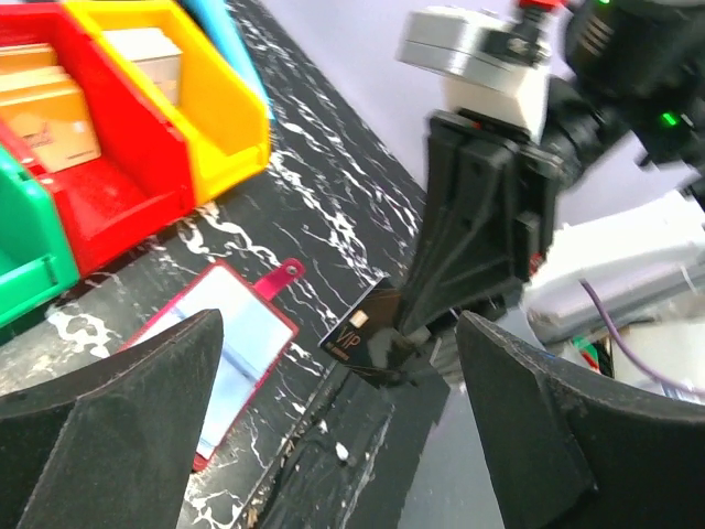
In gripper-forward terms, how far away is the green plastic bin seen at <38, 265> from the tips? (in centimetres) Answer in JSON. Answer: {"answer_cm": 8.9}
lateral offset of the green plastic bin seen at <38, 265> from the gripper fingers? (in centimetres) Answer in JSON. Count right as positive. Answer: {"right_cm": -18.8}
